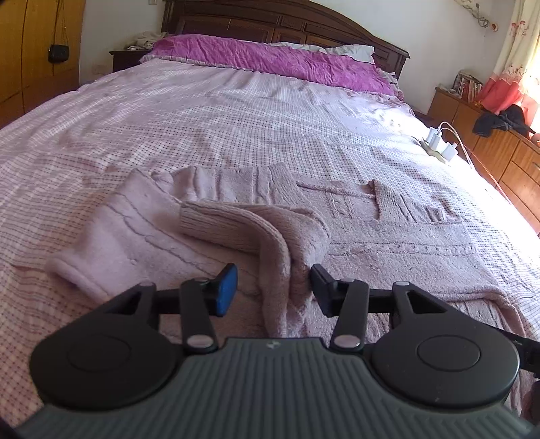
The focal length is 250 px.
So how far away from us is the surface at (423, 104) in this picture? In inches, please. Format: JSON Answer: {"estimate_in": 80.1}
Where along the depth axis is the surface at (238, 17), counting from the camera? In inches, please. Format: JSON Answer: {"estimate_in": 59.5}
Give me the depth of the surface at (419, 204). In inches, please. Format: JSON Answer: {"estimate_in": 14.5}
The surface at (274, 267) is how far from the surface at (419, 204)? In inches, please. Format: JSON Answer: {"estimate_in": 12.7}
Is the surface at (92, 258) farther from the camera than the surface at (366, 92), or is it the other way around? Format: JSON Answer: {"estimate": "surface at (366, 92)"}
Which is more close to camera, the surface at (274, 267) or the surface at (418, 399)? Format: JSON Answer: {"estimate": "surface at (418, 399)"}
